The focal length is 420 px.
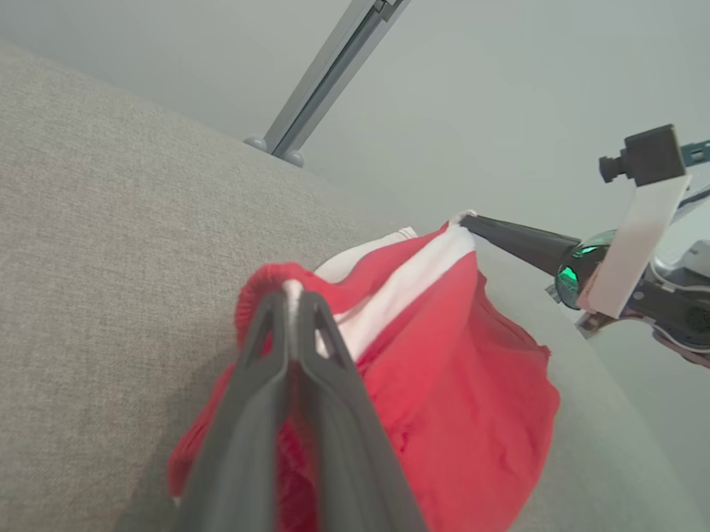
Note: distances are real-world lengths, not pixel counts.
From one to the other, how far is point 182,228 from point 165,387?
90 millimetres

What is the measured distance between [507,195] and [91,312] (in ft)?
2.70

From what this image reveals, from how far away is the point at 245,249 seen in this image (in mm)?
233

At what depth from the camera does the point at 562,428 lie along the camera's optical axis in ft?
1.15

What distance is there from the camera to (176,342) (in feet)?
0.55

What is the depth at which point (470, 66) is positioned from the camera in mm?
610

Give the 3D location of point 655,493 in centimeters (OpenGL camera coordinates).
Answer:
(26.2, -19.9, -40.4)

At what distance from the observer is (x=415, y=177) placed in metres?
0.75

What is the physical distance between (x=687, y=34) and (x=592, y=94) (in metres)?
0.15

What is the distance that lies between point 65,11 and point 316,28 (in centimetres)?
27.7

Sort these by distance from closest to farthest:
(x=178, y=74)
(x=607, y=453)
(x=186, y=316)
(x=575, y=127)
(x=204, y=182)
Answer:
(x=186, y=316) → (x=204, y=182) → (x=607, y=453) → (x=178, y=74) → (x=575, y=127)

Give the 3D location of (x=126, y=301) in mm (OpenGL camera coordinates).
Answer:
(-91, -15, -163)

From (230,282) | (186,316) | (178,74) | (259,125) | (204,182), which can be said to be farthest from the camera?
(259,125)

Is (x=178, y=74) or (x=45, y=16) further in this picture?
(x=178, y=74)

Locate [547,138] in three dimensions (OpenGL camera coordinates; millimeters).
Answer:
(330, 220, -765)

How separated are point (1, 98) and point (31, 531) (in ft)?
0.66

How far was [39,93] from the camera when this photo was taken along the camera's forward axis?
0.689ft

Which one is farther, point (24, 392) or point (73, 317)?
point (73, 317)

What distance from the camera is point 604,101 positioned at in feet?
2.42

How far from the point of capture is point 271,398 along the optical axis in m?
0.07

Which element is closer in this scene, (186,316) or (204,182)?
(186,316)

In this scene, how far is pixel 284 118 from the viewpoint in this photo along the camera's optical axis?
582mm

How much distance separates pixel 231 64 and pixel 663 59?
671 millimetres
